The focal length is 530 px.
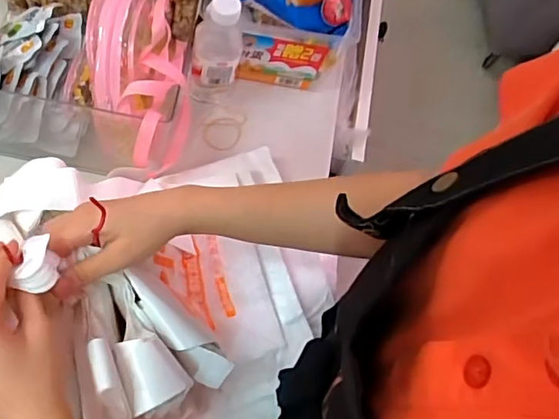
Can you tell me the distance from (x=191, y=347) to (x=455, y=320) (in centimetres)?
22.7

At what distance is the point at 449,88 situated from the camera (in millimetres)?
1717

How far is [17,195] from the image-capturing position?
46.4 centimetres

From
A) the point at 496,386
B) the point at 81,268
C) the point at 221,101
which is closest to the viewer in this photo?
the point at 496,386

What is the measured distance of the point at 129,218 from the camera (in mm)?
401

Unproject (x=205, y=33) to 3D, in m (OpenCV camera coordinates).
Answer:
(-0.086, -0.205, 0.612)

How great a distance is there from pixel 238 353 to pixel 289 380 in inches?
3.10

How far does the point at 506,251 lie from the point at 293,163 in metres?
0.46

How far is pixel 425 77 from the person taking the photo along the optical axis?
5.733 feet

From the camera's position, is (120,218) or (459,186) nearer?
(459,186)

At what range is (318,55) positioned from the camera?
26.60 inches

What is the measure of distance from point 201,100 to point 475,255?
1.594 feet

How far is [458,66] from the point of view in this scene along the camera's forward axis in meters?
1.77

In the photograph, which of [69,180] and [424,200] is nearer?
[424,200]

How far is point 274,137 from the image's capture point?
691mm

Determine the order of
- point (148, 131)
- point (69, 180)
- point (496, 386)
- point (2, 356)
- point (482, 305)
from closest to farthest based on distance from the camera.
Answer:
1. point (496, 386)
2. point (482, 305)
3. point (2, 356)
4. point (69, 180)
5. point (148, 131)

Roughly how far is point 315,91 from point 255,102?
0.270ft

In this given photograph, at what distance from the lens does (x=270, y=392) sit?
52.6 cm

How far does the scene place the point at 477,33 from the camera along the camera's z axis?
1796mm

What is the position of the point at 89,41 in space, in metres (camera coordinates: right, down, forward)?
(-0.193, -0.173, 0.517)

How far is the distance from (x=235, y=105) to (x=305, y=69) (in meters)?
0.10

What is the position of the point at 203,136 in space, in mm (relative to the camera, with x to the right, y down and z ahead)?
(-99, -94, 683)

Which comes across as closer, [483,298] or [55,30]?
[483,298]
